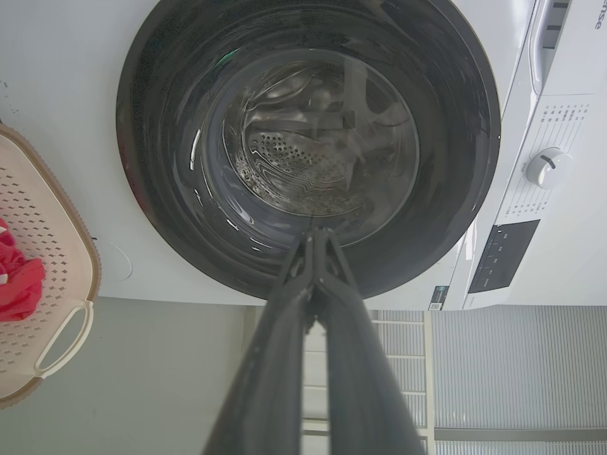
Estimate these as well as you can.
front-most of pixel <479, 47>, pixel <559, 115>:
Pixel <479, 47>.
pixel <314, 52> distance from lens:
37.7 cm.
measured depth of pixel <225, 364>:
147.5 cm.
